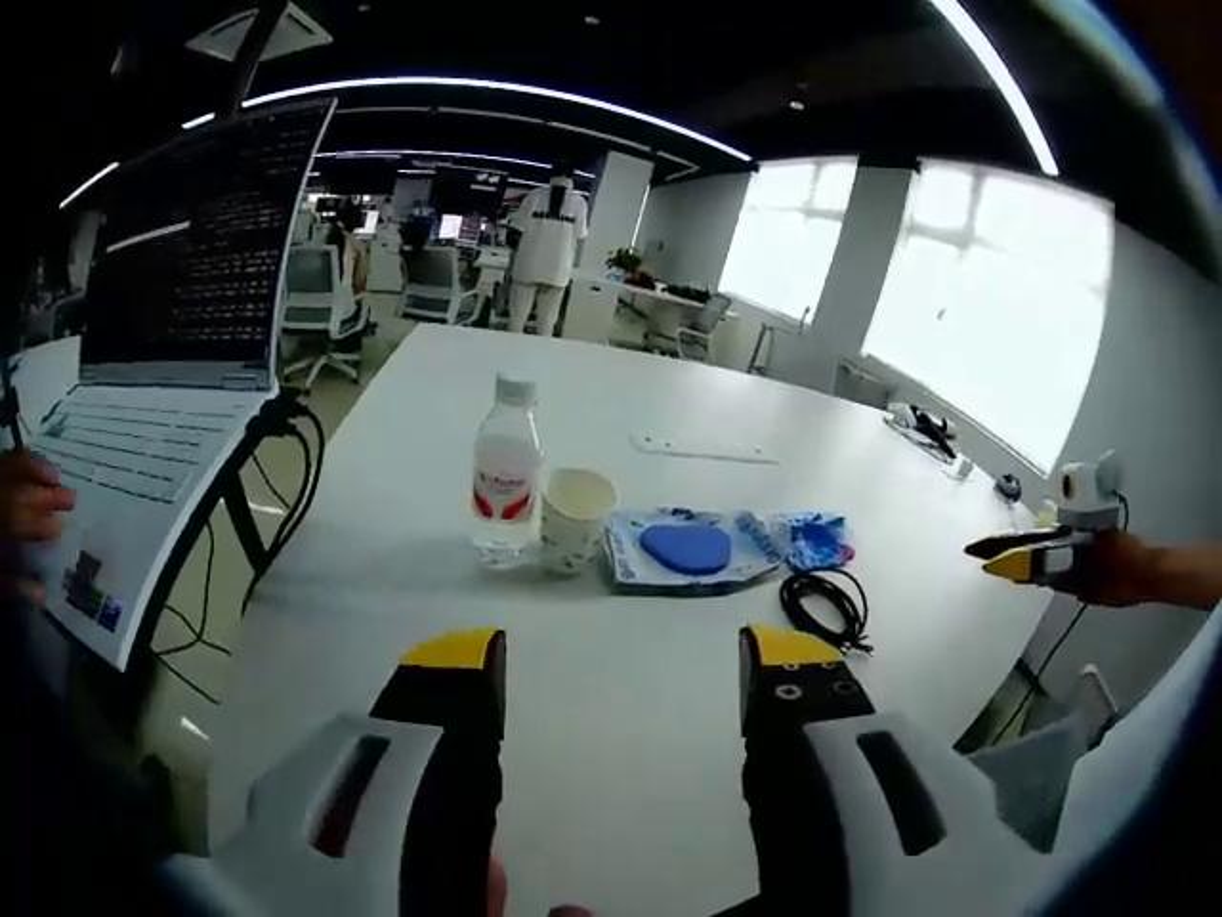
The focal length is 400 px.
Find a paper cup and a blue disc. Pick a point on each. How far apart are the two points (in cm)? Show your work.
Paper cup: at (579, 497), depth ≈ 37.4 cm
Blue disc: at (684, 549), depth ≈ 41.9 cm
Gap across the image ≈ 12.2 cm
Depth gap = 41.9 − 37.4 = 4.5 cm
Distance = √(gap across the image² + depth gap²) = √(12.2² + 4.5²) = 13.0 cm
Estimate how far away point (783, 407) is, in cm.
108.0
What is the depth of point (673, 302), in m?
3.704
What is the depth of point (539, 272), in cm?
248.4
